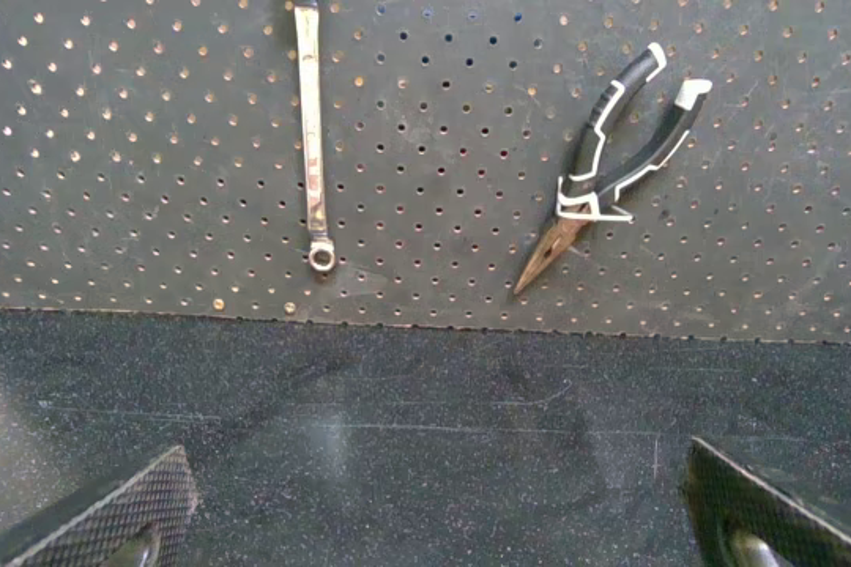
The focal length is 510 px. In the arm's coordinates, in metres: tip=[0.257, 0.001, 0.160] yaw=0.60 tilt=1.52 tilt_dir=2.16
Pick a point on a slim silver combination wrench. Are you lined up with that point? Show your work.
Slim silver combination wrench: at (308, 134)
Spot straight below the gripper: below the image
Offset right in the image: about -0.086 m
Offset up in the image: about 0.242 m
Image right, in the arm's axes = (cos(yaw), sin(yaw)) = (cos(0.60), sin(0.60)) = (0.825, 0.565)
Image up, in the arm's axes = (-sin(yaw), cos(yaw)) = (-0.565, 0.825)
Move = offset right * image right + offset up * image up = -0.086 * (0.825, 0.565) + 0.242 * (-0.565, 0.825) = (-0.208, 0.151) m
Goal = tip + move = (0.257, 0.001) + (-0.208, 0.151) = (0.049, 0.152) m
Length of the move = sqrt((-0.208)^2 + 0.151^2) = 0.257 m
Lined up (within 0.02 m)? 0.257 >= 0.02, so no
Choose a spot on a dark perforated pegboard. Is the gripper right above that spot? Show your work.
Dark perforated pegboard: at (123, 158)
Spot straight below the gripper: below the image
Offset right in the image: about -0.210 m
Offset up in the image: about 0.248 m
Image right, in the arm's axes = (cos(yaw), sin(yaw)) = (cos(0.60), sin(0.60)) = (0.825, 0.565)
Image up, in the arm's axes = (-sin(yaw), cos(yaw)) = (-0.565, 0.825)
Move = offset right * image right + offset up * image up = -0.210 * (0.825, 0.565) + 0.248 * (-0.565, 0.825) = (-0.313, 0.086) m
Goal = tip + move = (0.257, 0.001) + (-0.313, 0.086) = (-0.056, 0.087) m
Length of the move = sqrt((-0.313)^2 + 0.086^2) = 0.325 m
Lined up (within 0.02 m)? 0.325 >= 0.02, so no
